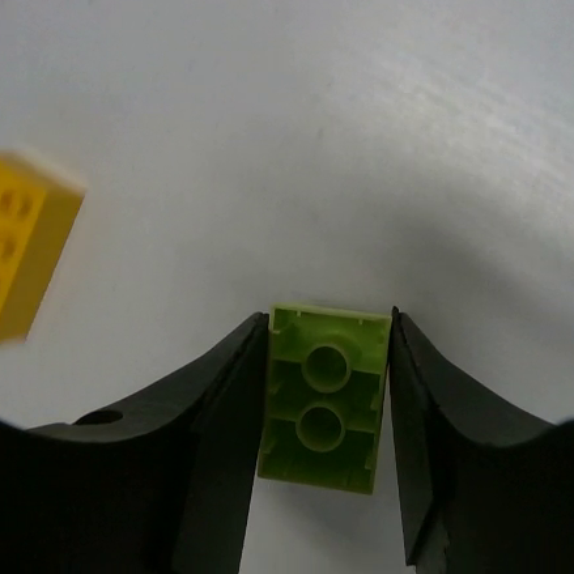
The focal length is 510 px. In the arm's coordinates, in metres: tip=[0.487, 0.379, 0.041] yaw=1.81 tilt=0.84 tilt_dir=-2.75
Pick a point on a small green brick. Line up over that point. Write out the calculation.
Small green brick: at (327, 358)
Where the gripper would land: (330, 324)
Offset right in the picture: about 0.001 m
Offset up in the picture: about -0.008 m
Picture right, in the arm's axes = (cos(yaw), sin(yaw)) = (cos(1.81), sin(1.81)) = (-0.237, 0.972)
Picture up, in the arm's axes = (-sin(yaw), cos(yaw)) = (-0.972, -0.237)
Move = offset right * picture right + offset up * picture up = 0.001 * (-0.237, 0.972) + (-0.008) * (-0.972, -0.237) = (0.008, 0.003) m
Target = tip + move = (0.487, 0.379) + (0.008, 0.003) = (0.495, 0.382) m
Length of the move = sqrt(0.008^2 + 0.003^2) = 0.009 m
Lined up already (within 0.02 m)? 0.009 < 0.02, so yes
